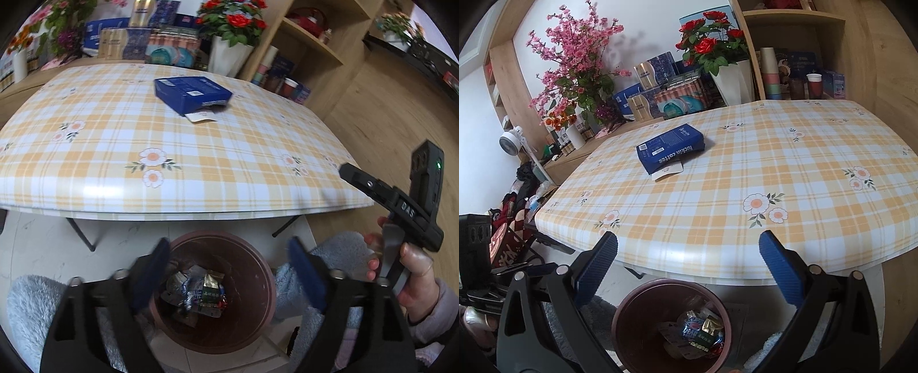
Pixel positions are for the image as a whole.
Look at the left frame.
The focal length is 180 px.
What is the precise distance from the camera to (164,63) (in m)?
0.513

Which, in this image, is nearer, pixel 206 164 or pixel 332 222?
pixel 206 164

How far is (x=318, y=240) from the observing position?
0.895m

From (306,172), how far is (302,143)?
134mm

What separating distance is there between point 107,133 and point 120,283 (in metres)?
0.253

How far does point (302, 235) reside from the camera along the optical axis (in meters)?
0.903

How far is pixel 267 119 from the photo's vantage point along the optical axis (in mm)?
450

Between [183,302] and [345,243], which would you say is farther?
[183,302]

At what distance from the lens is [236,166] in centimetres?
28.0

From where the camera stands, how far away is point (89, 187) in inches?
6.65

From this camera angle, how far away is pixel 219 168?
0.261 metres

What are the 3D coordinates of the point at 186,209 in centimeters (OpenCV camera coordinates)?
(-5.3, 2.3, 22.0)

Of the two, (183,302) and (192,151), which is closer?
(192,151)

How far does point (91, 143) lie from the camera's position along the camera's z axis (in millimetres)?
200

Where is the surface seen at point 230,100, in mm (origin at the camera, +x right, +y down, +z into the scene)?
(7, -250, 445)

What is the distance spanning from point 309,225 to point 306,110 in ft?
2.126

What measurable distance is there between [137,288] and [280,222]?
35.58 inches
